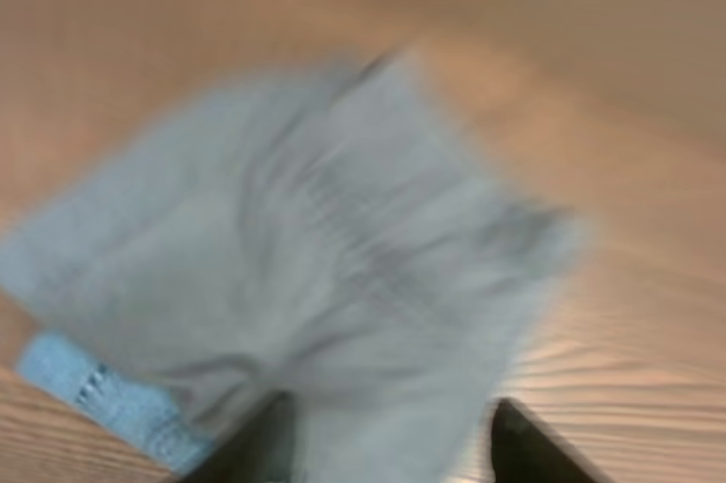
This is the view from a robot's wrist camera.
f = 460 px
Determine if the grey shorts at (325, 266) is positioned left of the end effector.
Yes
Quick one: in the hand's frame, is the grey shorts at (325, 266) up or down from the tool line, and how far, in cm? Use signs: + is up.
-5
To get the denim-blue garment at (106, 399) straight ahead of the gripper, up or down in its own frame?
down
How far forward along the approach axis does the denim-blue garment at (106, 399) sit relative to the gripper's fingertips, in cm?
12
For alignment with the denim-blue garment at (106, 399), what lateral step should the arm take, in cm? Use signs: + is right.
-16
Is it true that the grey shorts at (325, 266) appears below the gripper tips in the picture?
No
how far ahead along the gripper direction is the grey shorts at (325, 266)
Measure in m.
0.17
